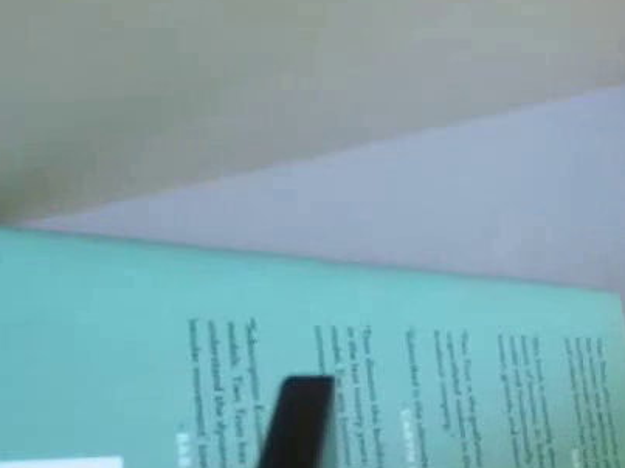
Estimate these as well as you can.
If you stretched a string from the point at [453, 333] straight to the point at [124, 118], how long would it be?
Answer: 14.0 cm
What depth does the camera see the point at [135, 443] at?
Answer: 26.2 cm
From where the camera sits, does the point at [78, 75] lie nearer than the book @ [444, 414]? (Y/N)
Answer: Y
